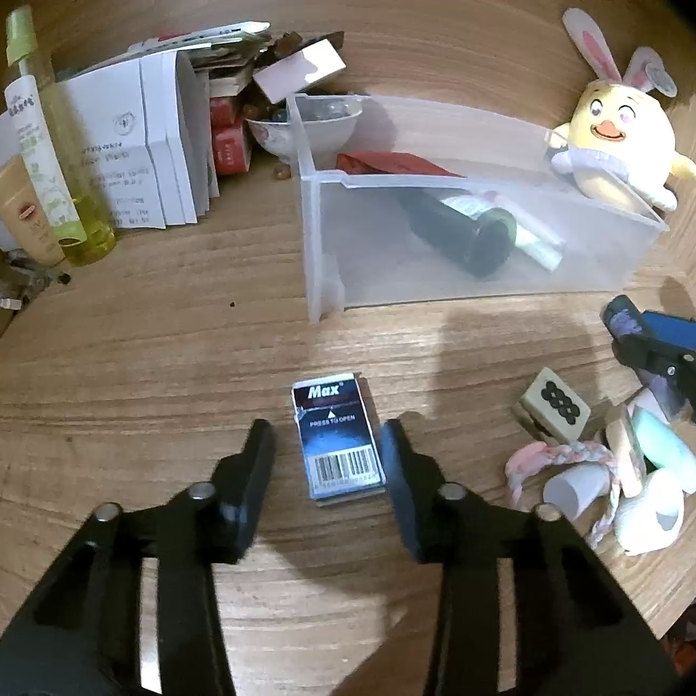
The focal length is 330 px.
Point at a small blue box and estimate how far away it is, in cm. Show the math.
Location: (335, 433)
Endpoints: (301, 445), (372, 431)
Size in the image = √((372 − 301)² + (445 − 431)²) = 72 px
Real size ≈ 2.7 cm
Distance = focal length × real size ÷ size in the image = 330 × 2.7 ÷ 72 = 12.4 cm
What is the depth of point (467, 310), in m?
0.168
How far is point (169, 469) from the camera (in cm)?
11.8
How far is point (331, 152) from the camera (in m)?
0.235
